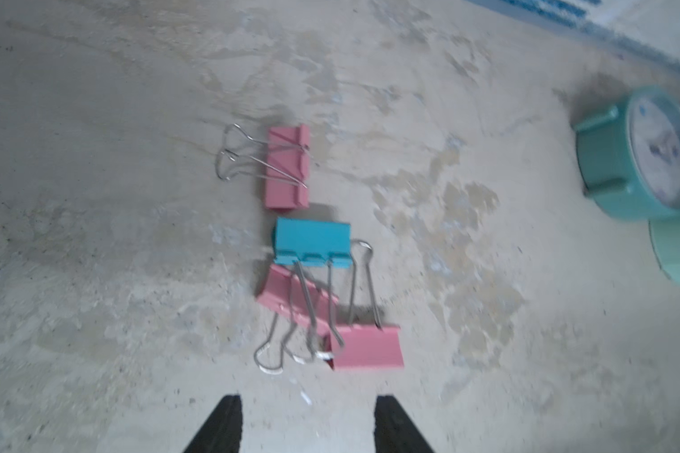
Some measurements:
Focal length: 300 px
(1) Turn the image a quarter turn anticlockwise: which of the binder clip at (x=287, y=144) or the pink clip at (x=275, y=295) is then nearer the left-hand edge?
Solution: the binder clip
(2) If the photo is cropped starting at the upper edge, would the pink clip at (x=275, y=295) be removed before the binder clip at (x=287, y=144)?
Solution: no
